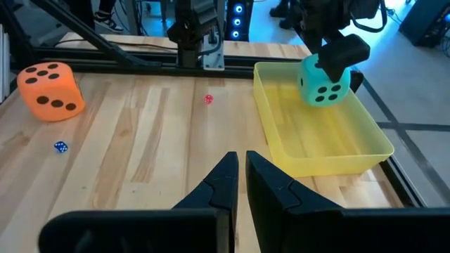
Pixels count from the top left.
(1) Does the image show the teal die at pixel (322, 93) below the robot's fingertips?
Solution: No
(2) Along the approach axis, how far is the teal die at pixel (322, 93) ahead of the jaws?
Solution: 32.8 centimetres
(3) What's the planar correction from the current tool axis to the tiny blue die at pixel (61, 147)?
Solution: 28.1 centimetres to the left, 11.2 centimetres down
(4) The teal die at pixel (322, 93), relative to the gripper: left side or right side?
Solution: Right
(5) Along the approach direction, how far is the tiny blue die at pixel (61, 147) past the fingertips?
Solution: 24.5 centimetres
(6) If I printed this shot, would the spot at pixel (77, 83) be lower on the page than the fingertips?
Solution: No
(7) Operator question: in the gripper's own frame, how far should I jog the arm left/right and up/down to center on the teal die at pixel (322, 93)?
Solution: 17.5 centimetres to the right, 4.1 centimetres down
